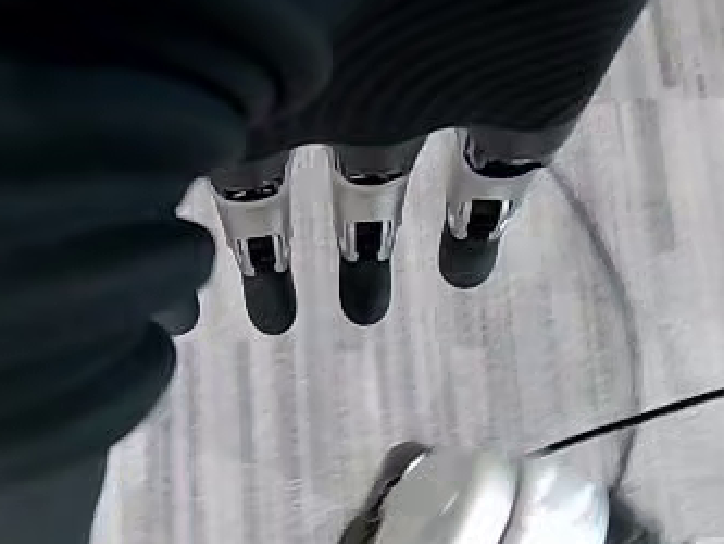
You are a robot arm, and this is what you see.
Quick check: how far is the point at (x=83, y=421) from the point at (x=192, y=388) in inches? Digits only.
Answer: 22.0
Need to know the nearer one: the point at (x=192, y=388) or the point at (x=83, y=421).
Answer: point at (x=83, y=421)
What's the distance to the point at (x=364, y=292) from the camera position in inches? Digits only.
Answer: 7.7
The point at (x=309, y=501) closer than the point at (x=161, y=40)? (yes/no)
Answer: No.
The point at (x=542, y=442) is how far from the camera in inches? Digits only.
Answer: 25.3
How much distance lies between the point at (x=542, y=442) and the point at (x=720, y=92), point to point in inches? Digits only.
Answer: 15.5
